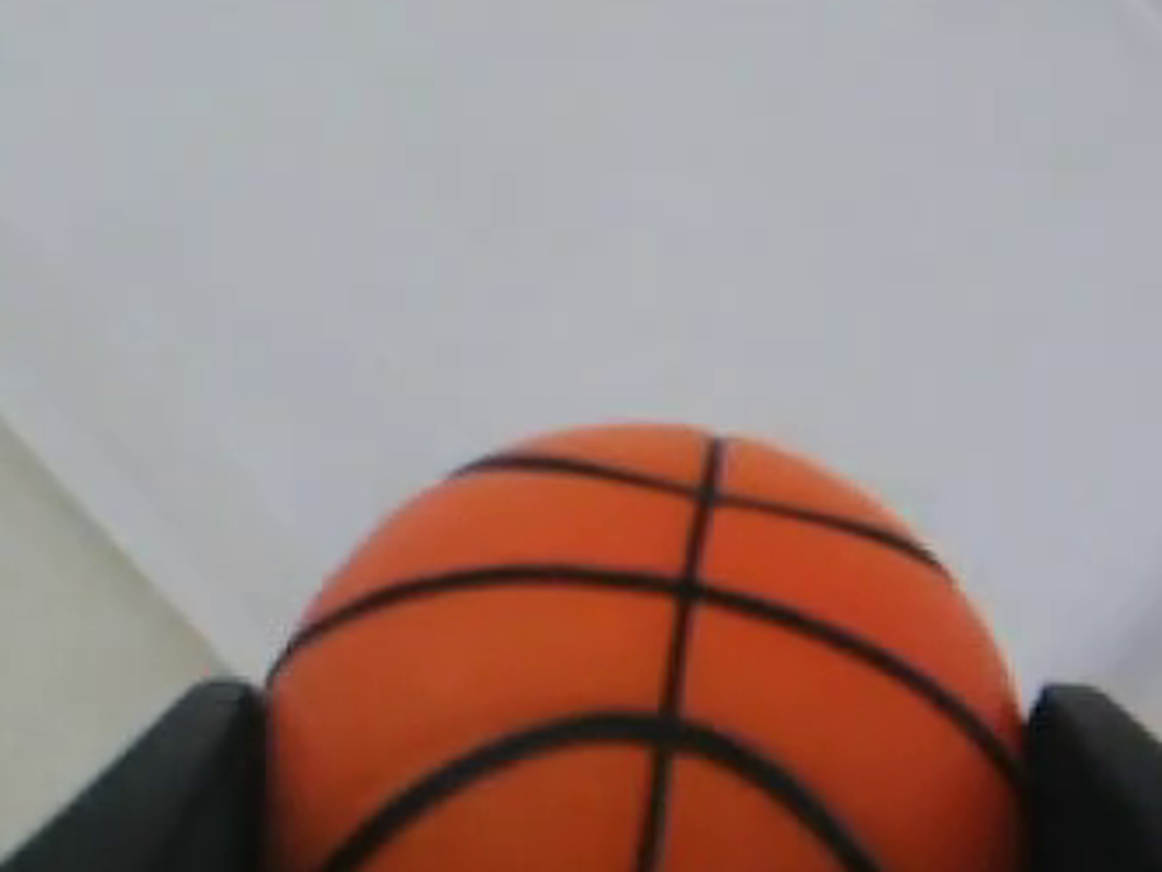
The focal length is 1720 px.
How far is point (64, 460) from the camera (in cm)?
27.3
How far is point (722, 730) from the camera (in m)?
0.103
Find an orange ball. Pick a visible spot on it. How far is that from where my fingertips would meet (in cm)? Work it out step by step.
Where the fingertips would meet: pixel (645, 813), depth ≈ 12.0 cm
Orange ball: pixel (645, 817), depth ≈ 9.7 cm
Ahead = object depth - fingertip depth = 9.7 - 12.0 = -2.3 cm
Right of the fingertips ≈ 0.0 cm
Down from the fingertips ≈ -0.6 cm
Straight-line distance = √(ahead² + right² + down²) = √((-2.3)² + 0.0² + (-0.6)²) = 2.4 cm
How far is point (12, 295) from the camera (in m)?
0.273
